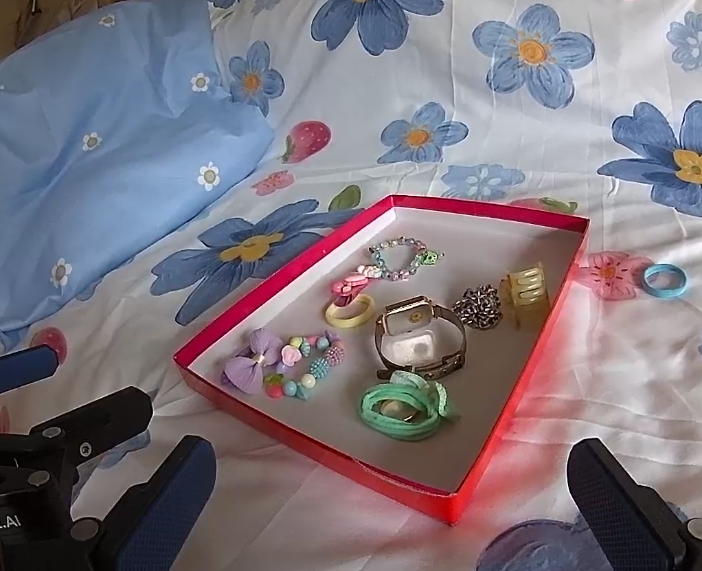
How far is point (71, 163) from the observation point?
25.37 inches

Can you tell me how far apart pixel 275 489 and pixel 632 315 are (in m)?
0.26

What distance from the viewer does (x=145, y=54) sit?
0.76 m

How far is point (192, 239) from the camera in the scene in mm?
588

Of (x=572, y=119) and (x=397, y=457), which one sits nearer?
(x=397, y=457)

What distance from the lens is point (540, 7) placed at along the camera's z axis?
19.02 inches

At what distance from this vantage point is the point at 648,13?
1.338 ft

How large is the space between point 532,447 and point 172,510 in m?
0.17

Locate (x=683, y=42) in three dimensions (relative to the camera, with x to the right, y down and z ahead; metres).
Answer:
(0.469, -0.373, 0.395)

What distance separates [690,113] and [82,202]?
0.94 meters

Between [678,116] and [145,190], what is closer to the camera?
[678,116]

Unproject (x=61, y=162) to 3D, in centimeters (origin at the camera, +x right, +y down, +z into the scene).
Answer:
(-54.2, -23.7, 62.9)

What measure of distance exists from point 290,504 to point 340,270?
22.1cm

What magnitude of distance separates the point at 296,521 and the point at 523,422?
12.3 cm

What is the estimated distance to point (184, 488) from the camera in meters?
0.09

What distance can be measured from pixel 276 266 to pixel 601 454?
395 mm

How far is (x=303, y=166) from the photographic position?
72.5 centimetres

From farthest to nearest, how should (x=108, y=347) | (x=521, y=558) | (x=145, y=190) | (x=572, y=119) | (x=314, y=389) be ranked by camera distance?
(x=145, y=190) > (x=572, y=119) > (x=108, y=347) > (x=314, y=389) > (x=521, y=558)

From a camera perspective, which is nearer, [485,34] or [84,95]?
[485,34]

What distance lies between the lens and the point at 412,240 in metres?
0.39

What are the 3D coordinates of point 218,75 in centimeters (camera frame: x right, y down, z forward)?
(-30.6, -47.5, 83.9)

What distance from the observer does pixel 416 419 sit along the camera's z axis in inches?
8.43

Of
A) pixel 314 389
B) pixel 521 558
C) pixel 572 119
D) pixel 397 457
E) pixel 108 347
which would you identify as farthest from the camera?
pixel 572 119
